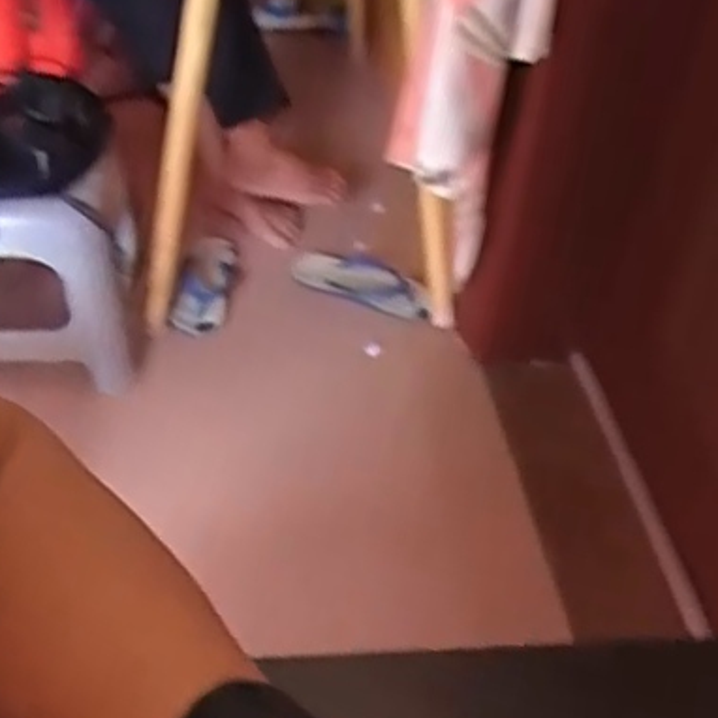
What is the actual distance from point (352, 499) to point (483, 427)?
0.758 feet

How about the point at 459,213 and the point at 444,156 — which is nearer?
the point at 444,156

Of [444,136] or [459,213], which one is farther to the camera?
[459,213]

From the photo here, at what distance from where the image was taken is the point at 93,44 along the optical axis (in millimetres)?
2068

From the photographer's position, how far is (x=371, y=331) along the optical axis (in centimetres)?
170.1

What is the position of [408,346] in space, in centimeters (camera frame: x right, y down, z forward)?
(8.0, -2.0, 167.8)

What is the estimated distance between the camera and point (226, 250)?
1.74 m

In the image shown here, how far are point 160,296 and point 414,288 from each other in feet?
1.34

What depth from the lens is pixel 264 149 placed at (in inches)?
70.10

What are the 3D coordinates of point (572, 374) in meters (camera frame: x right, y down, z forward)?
(0.328, 0.024, 1.625)

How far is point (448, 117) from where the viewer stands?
1.27m

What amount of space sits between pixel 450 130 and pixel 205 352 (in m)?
0.59

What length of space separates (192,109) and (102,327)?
362 mm

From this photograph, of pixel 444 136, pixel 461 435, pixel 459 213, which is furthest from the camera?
pixel 461 435

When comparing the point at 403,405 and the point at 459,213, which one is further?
the point at 403,405

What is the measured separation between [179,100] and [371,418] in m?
0.57

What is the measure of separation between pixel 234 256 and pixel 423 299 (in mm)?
321

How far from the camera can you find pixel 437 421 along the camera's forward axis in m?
1.64

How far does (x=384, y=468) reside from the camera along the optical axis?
163.1cm

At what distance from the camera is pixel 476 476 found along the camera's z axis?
1594mm

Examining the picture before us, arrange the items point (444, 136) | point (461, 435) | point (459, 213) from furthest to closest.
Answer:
point (461, 435) > point (459, 213) > point (444, 136)

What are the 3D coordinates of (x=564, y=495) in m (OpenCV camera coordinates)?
(0.335, 0.222, 1.728)

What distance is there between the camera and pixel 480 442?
1612 millimetres
